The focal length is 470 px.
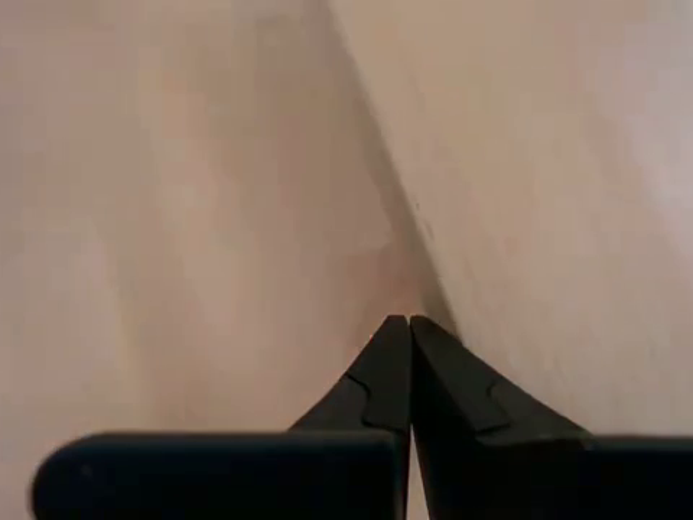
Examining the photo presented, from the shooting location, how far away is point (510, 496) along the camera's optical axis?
50 millimetres

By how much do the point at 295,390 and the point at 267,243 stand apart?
2.94 inches

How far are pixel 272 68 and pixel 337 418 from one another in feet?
0.817

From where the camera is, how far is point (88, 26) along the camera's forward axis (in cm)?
25.0

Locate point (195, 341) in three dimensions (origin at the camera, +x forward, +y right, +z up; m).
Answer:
(0.222, -0.070, -0.038)

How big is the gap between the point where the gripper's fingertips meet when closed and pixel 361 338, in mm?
135

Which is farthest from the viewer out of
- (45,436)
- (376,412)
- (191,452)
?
(45,436)

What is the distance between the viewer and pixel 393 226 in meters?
0.261

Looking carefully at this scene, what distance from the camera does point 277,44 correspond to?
0.275m

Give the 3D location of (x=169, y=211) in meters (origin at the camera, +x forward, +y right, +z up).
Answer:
(0.234, -0.087, 0.024)

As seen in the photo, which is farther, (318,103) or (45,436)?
(318,103)

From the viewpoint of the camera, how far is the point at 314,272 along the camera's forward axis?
244 mm

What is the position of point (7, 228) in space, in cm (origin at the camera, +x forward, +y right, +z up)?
(21.5, -15.1, 1.4)

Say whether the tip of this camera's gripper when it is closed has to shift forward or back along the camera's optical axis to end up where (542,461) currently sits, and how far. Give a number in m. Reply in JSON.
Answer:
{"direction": "back", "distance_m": 0.064}

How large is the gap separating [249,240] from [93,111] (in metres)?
0.101

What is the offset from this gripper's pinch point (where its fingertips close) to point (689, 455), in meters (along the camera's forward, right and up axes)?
(-0.076, 0.009, 0.004)

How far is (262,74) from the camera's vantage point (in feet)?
0.876

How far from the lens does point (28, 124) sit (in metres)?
0.229

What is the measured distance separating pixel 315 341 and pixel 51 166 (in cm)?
15.1

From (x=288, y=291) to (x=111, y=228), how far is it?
0.088 m

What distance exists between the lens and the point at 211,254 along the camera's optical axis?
0.768 ft

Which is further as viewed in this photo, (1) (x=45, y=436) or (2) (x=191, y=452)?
(1) (x=45, y=436)

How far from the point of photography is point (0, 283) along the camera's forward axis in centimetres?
20.9

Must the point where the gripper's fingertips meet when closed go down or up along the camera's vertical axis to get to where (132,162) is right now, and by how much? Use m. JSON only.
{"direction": "up", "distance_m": 0.066}

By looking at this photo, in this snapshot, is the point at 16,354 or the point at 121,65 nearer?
the point at 16,354

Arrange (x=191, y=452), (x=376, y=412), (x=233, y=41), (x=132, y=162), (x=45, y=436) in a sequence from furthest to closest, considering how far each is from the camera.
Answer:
(x=233, y=41) → (x=132, y=162) → (x=45, y=436) → (x=376, y=412) → (x=191, y=452)

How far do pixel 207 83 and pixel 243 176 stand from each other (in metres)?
0.058
